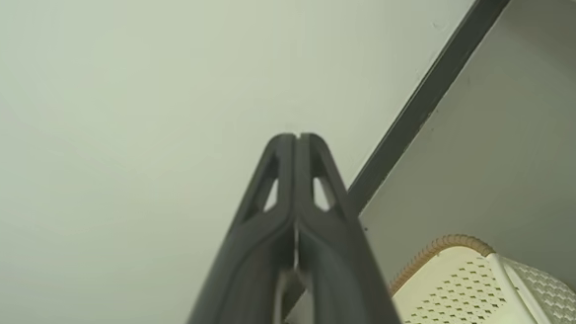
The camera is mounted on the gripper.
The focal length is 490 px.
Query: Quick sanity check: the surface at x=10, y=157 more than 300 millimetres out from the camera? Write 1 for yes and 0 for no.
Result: 1
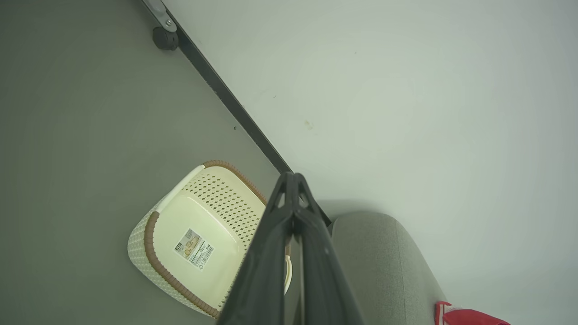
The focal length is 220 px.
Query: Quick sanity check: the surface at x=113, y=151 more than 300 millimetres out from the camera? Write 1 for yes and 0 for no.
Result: 1
